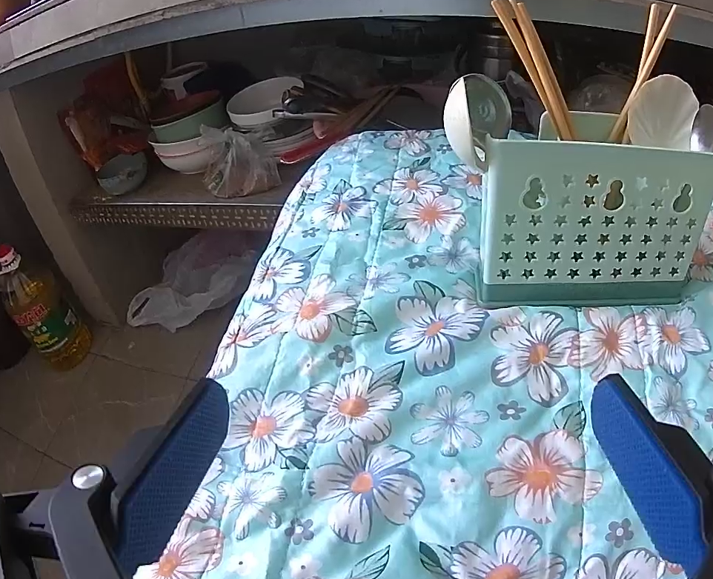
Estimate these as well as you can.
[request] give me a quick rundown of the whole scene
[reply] Open blue-padded gripper jaws are over a padded flower-print fabric, with a pale green holder of utensils standing on it. Behind and to the left, a shelf under a counter is cluttered with bowls, dishes and plastic bags. A bottle of yellow liquid stands on the tiled floor at the left.
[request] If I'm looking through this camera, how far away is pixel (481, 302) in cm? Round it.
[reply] 36 centimetres
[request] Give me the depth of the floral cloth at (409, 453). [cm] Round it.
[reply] 28 centimetres
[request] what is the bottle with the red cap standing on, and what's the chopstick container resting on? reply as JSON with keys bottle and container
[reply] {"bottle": "on the tiled floor", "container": "on the floral fabric"}
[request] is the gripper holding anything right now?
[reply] No, the jaws are open with nothing between them but the fabric in the background.
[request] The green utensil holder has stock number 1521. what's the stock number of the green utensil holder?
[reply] 1521
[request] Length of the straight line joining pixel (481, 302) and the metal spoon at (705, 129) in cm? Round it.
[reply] 23 centimetres
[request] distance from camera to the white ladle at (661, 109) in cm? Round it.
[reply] 27 centimetres
